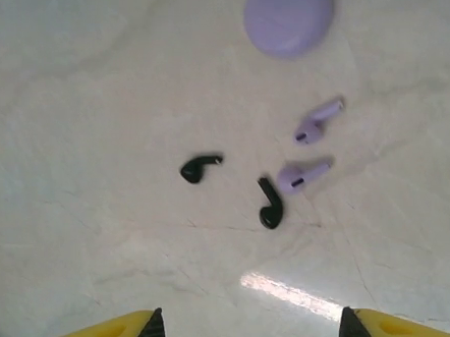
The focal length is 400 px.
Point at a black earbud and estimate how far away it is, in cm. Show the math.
Location: (271, 214)
Edge pixels: (270, 180), (272, 228)
Size in the image = sqrt((272 - 270)**2 + (228 - 180)**2) = 48 px
Real size ~ 3.0 cm
Depth = focal length * real size / size in the image = 400 * 3.0 / 48 = 25.0 cm
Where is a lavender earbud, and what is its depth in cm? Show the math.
Location: (308, 131)
Edge pixels: (301, 143), (335, 98)
Size in the image = sqrt((335 - 301)**2 + (143 - 98)**2) = 56 px
Real size ~ 3.2 cm
Depth = focal length * real size / size in the image = 400 * 3.2 / 56 = 22.9 cm
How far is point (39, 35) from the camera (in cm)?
35.9
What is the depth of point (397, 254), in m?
0.21
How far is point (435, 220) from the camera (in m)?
0.20
